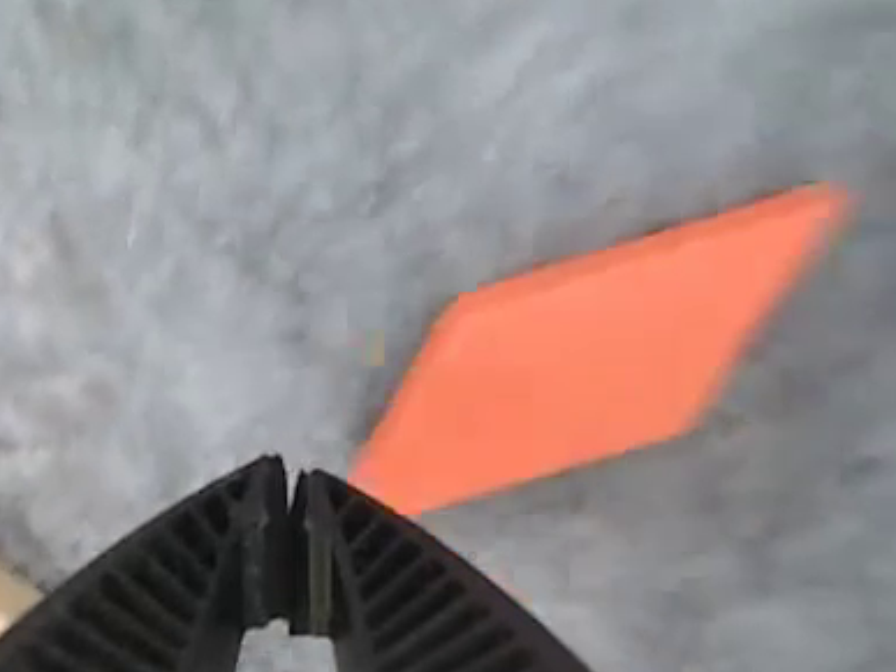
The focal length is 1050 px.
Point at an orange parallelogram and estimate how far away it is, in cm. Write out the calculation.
Position in the image: (603, 355)
Endpoints: (572, 256), (632, 448)
Span in pixels = sqrt((632 - 572)^2 + (448 - 256)^2) = 201 px
Real span: about 2.9 cm
Depth = focal length * real span / span in pixels = 1050 * 2.9 / 201 = 15.1 cm
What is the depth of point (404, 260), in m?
0.142
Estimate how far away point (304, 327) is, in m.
0.144
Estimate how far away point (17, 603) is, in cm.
14.8
